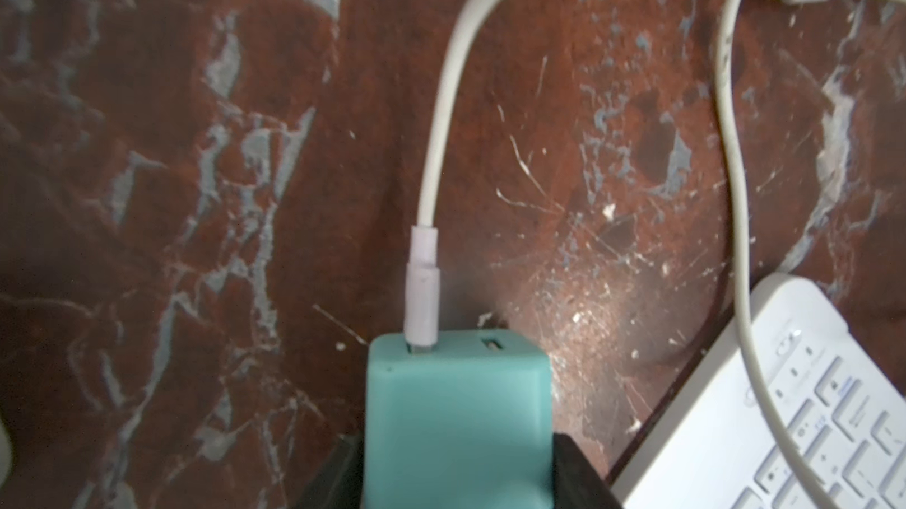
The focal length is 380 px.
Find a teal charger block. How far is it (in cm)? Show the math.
Location: (458, 440)
Endpoints: (364, 456), (551, 453)
Span in the image = sqrt((551 - 364)**2 + (456 - 453)**2) = 187 px
Physical span ~ 3.9 cm
Distance from the camera = focal length * physical span / span in the image = 380 * 3.9 / 187 = 7.9 cm
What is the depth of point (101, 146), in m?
0.084
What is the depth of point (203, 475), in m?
0.092
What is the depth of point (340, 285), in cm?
9.6
